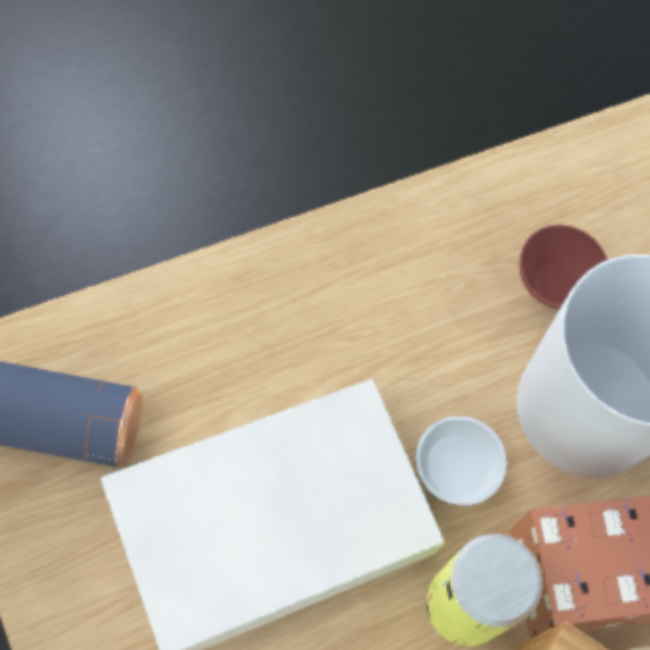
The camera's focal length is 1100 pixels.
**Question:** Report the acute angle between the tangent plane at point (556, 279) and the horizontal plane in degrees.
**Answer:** 0

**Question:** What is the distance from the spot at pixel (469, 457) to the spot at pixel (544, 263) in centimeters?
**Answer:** 20

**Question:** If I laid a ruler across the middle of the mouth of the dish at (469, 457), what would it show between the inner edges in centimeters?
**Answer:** 7

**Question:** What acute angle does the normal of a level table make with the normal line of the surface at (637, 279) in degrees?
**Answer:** 89

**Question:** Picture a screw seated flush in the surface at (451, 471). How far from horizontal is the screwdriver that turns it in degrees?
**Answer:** 90

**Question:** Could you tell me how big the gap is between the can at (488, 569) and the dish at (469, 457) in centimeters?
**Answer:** 4

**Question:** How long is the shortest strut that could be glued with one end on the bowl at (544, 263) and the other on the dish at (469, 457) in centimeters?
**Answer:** 12

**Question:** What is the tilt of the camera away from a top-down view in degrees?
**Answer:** 23

